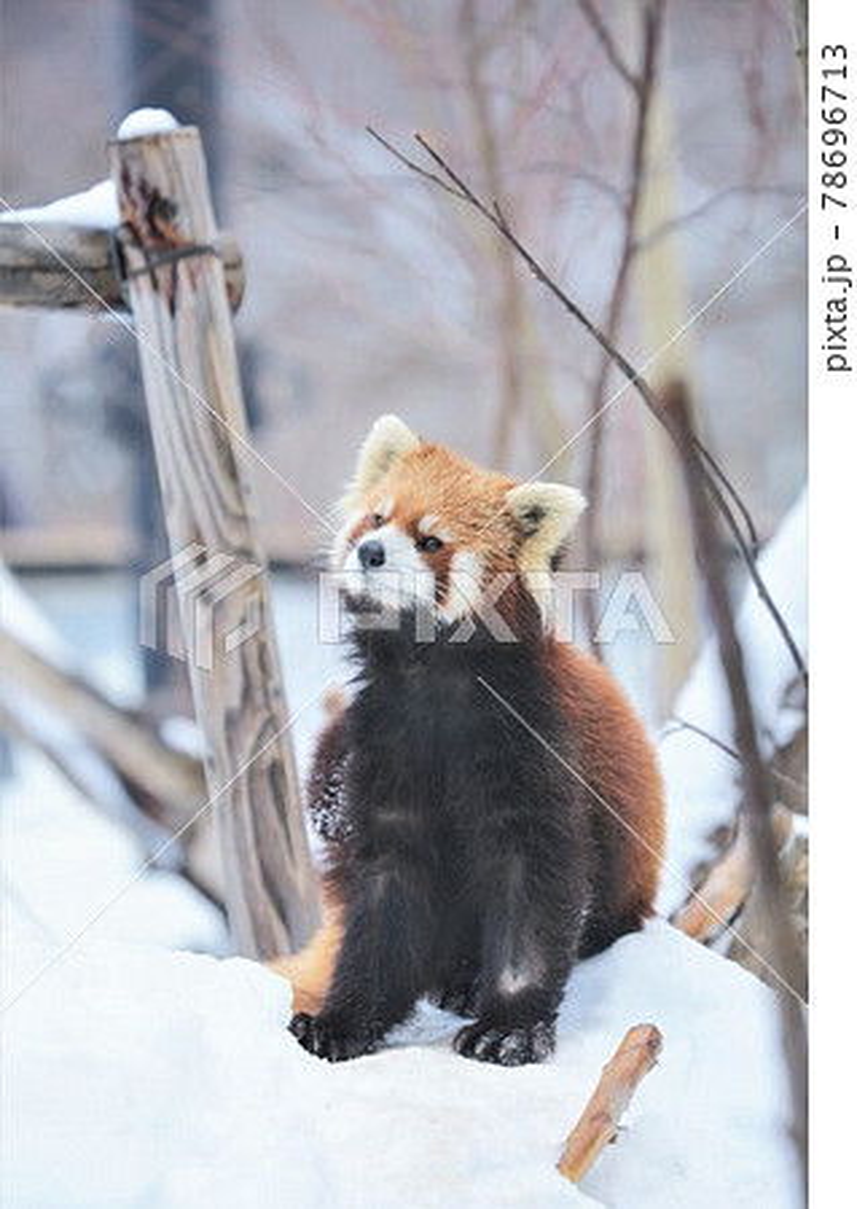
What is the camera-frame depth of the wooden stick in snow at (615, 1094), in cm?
594.7
